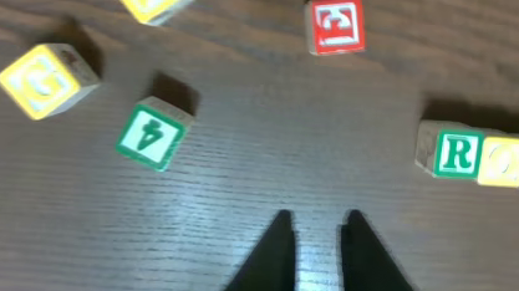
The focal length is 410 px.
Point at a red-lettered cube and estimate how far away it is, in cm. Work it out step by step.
Pixel: (336, 25)
Opposite edges: (306, 28), (363, 23)
Span in the image = √((363 − 306)² + (28 − 23)²) = 57 px
True span ≈ 3.3 cm
Distance from the camera = focal length × true span / span in the image = 410 × 3.3 / 57 = 23.7 cm
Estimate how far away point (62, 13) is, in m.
0.236
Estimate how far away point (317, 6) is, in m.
0.227
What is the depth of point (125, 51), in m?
0.243
